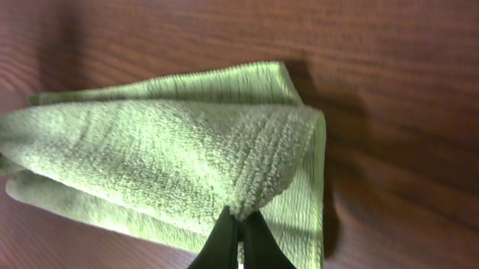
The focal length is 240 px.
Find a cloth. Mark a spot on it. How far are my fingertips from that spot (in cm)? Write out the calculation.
Where the fingertips would meet: at (236, 222), depth: about 9.5 cm
Cloth: at (132, 157), depth: about 16.3 cm
Ahead = object depth - fingertip depth = 16.3 - 9.5 = 6.8 cm
Right of the fingertips: about -7.1 cm
Down from the fingertips: about -1.9 cm
Distance = sqrt(ahead^2 + right^2 + down^2) = sqrt(6.8^2 + (-7.1)^2 + (-1.9)^2) = 10.0 cm
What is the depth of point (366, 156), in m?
0.125
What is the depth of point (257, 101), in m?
0.150
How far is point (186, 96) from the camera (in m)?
0.175
